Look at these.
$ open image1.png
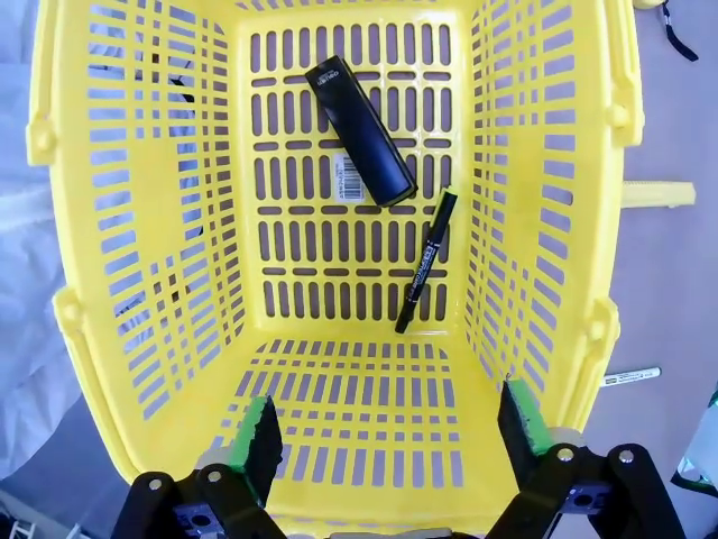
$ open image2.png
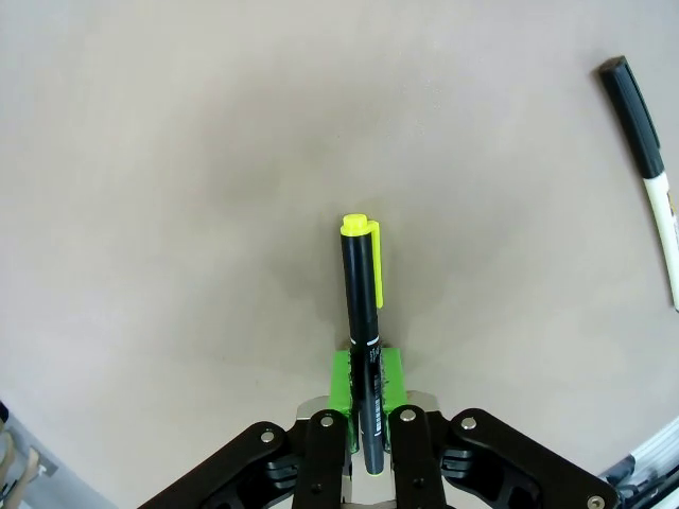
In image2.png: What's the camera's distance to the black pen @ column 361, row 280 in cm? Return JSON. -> {"result_cm": 12.8}
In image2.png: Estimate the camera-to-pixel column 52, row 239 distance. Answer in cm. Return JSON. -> {"result_cm": 14.3}
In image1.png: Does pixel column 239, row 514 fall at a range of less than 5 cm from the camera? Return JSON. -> {"result": false}
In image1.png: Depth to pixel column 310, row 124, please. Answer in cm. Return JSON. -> {"result_cm": 30.8}
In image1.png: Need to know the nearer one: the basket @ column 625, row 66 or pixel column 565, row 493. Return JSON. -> {"result": "pixel column 565, row 493"}
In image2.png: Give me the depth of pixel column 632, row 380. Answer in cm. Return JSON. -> {"result_cm": 16.8}
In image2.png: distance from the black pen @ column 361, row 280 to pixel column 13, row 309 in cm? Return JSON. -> {"result_cm": 19.4}
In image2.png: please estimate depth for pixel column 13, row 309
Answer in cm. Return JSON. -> {"result_cm": 15.9}
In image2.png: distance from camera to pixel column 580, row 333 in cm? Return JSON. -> {"result_cm": 15.5}
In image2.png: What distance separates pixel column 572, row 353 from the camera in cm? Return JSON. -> {"result_cm": 16.0}
